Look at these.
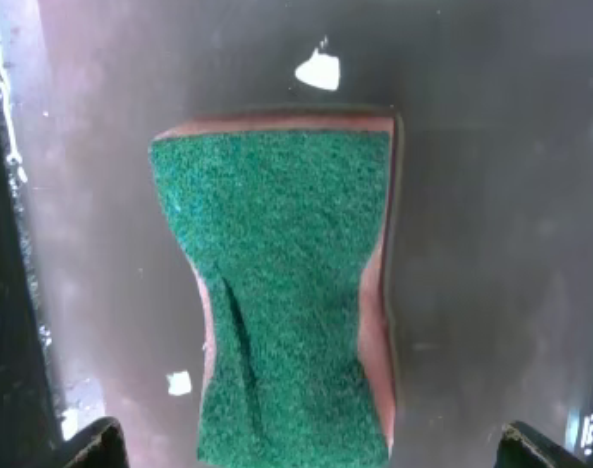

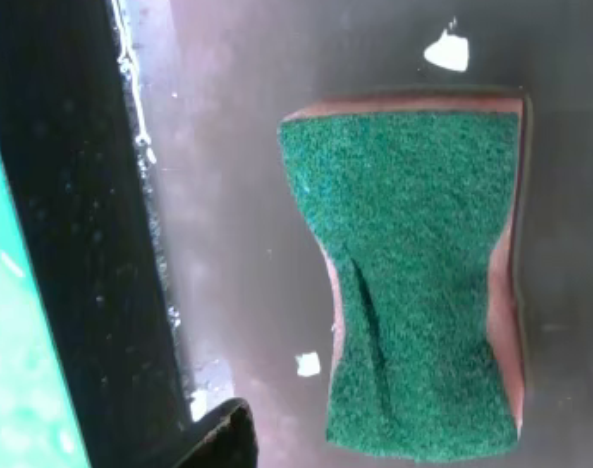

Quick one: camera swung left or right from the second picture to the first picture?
right
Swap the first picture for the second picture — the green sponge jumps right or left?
right
